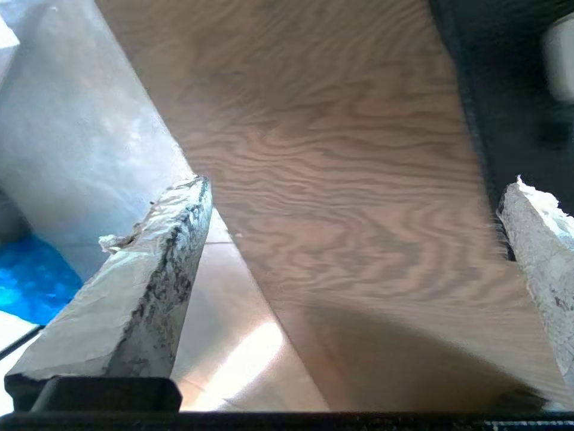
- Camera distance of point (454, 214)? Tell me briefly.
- The depth is 33.8 centimetres.
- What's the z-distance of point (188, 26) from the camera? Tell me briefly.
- Around 43.7 centimetres.
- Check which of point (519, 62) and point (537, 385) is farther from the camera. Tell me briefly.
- I think point (537, 385).
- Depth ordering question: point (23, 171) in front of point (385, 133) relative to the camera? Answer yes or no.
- no
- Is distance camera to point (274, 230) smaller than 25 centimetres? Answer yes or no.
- no
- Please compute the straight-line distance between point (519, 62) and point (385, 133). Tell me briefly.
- About 12.5 centimetres, straight-line.
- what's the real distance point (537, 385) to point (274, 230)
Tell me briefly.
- About 36.3 centimetres.
